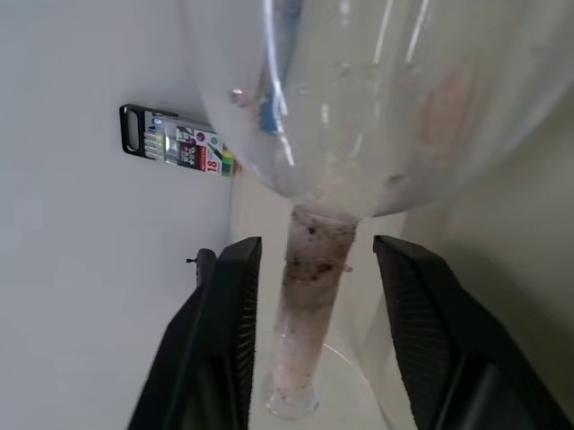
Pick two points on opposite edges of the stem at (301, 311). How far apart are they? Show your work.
Actual size ≈ 1.6 cm
Edge pixels: (279, 307), (330, 318)
Apparent size = √((330 − 279)² + (318 − 307)²) = 52 px
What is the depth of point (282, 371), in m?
0.114
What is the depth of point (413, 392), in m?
0.069
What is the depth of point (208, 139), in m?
0.514
